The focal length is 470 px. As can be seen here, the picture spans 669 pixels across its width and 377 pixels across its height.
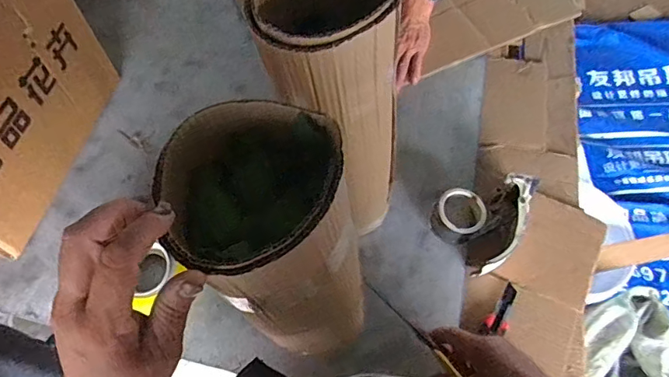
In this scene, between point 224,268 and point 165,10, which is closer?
point 224,268

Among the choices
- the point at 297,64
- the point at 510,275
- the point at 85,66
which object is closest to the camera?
the point at 297,64

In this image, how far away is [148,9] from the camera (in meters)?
1.00

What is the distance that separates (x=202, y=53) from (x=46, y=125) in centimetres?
32.2

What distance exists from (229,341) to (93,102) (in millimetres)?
498

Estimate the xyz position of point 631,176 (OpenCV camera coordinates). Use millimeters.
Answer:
(945, -37, 1580)

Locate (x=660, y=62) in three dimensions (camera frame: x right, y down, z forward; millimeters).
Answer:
(1178, -457, 1799)

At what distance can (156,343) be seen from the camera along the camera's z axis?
27.0cm

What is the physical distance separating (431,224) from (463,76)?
0.31 m

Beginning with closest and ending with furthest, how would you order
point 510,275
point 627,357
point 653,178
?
point 510,275
point 627,357
point 653,178

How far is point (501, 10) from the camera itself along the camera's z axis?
0.91 m

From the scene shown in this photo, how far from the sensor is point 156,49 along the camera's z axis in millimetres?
935

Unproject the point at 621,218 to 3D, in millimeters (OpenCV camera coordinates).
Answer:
(706, 73, 1220)

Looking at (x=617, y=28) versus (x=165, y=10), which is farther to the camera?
(x=617, y=28)

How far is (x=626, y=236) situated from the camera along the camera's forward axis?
3.998ft

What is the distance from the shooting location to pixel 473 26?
93.3cm

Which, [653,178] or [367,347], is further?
[653,178]

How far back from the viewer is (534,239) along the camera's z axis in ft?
2.32

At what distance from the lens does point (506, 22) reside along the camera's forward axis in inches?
35.80

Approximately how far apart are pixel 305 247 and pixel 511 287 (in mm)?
324

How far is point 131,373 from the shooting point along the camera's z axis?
26.4 centimetres

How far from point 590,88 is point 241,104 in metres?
1.83

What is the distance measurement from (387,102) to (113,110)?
24.21 inches
